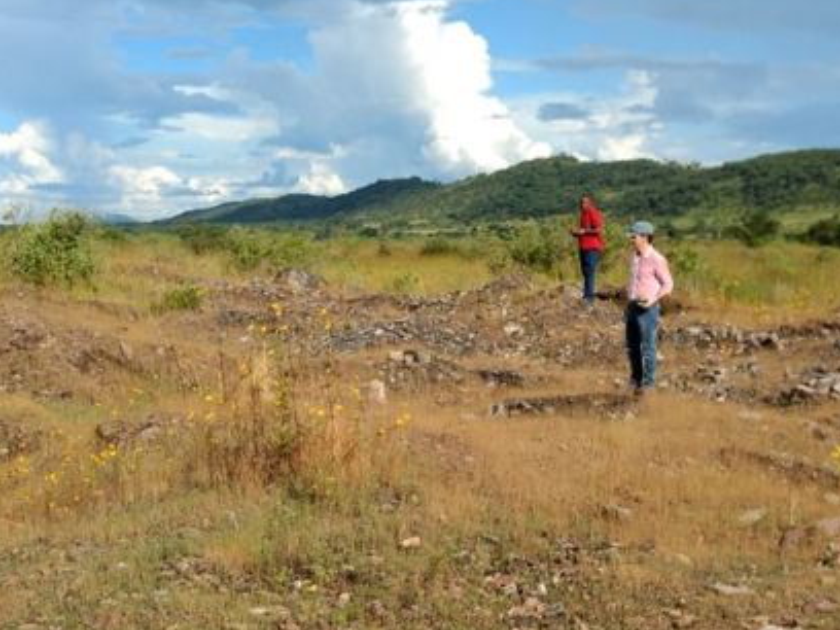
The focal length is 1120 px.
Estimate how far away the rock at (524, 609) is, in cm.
530.5
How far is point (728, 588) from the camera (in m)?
5.55
